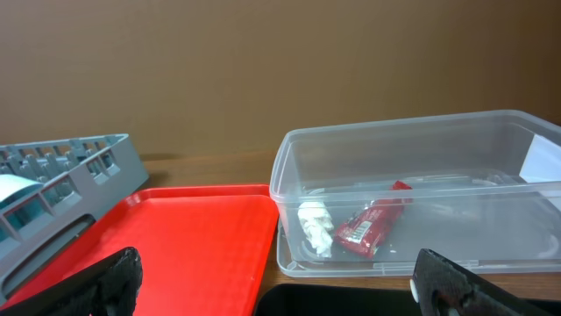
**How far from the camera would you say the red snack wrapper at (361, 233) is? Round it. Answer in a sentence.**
Judging by eye, the red snack wrapper at (361, 233) is 29 centimetres from the camera.

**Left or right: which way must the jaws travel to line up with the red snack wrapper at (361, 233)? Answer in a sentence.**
The side of the gripper that the red snack wrapper at (361, 233) is on is the right.

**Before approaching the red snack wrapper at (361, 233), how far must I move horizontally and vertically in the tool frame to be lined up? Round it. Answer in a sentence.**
It's 8 centimetres to the right and 12 centimetres down in the gripper's frame.

